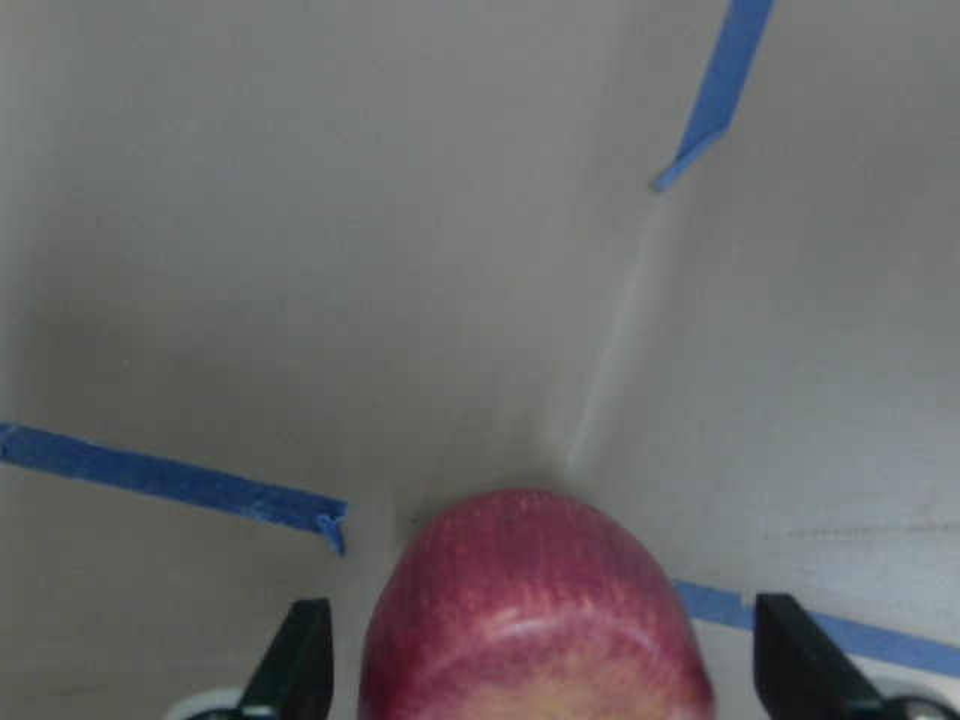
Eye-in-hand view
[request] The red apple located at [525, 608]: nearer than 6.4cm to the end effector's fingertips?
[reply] yep
